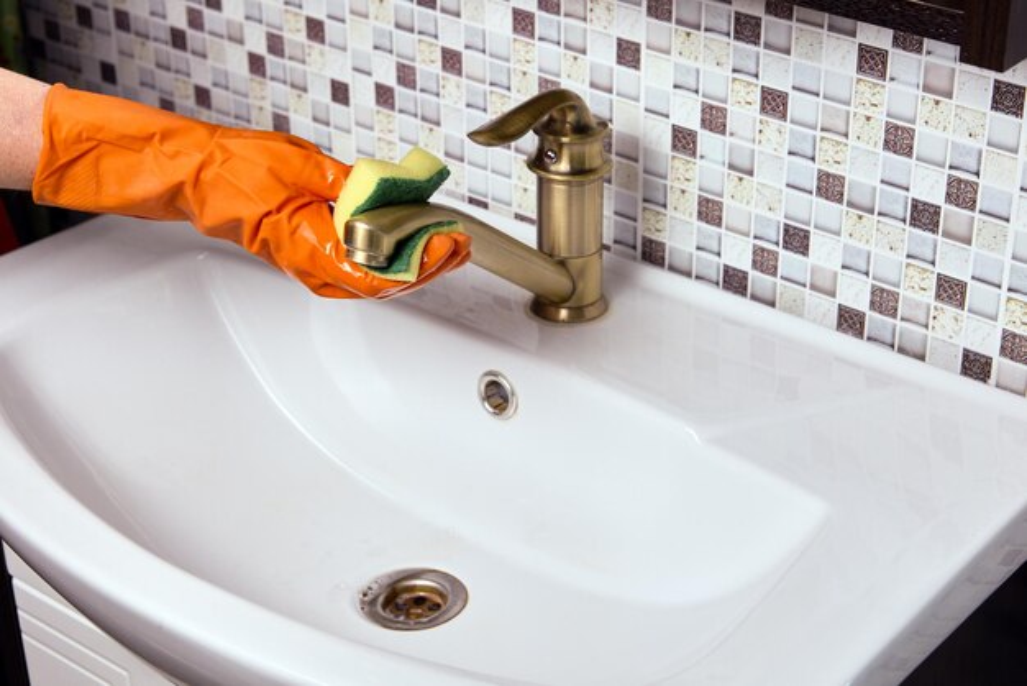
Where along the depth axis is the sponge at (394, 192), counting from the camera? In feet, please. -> 5.0
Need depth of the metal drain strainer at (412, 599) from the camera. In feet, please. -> 5.2
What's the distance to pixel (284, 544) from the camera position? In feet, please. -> 5.3
